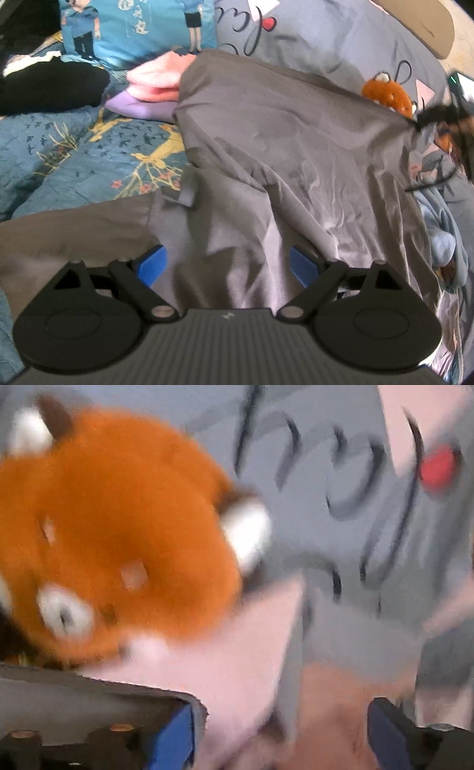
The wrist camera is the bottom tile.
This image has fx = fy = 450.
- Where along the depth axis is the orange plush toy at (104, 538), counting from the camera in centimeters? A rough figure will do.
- 18 centimeters.
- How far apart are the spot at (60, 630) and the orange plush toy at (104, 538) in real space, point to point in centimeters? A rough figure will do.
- Just about 5 centimeters.
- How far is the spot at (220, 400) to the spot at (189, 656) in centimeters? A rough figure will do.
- ~20 centimeters
